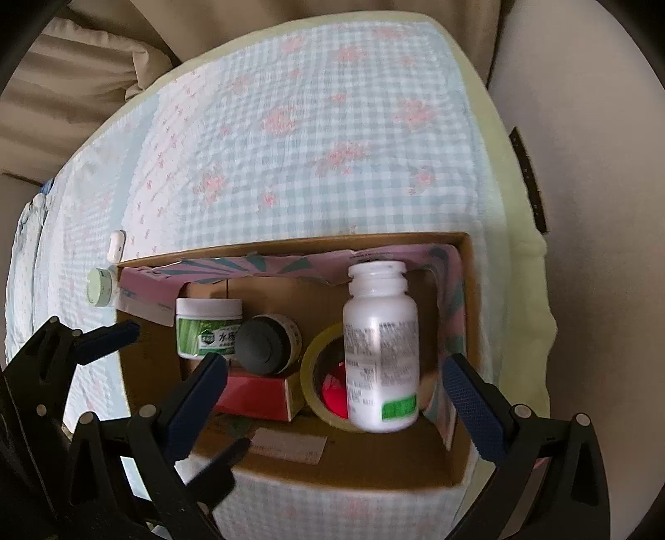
In image terms, the vertical direction the cardboard box seen at column 410, row 460 must move to reach the white pill bottle is up.
The vertical direction in the picture that takes the patterned cloth seen at column 343, row 128 to the cardboard box seen at column 410, row 460 is down.
Along the camera's depth axis, the patterned cloth seen at column 343, row 128 relative to the cardboard box seen at column 410, row 460 is farther.
the patterned cloth seen at column 343, row 128 is the destination; in depth from the camera, the white pill bottle goes farther
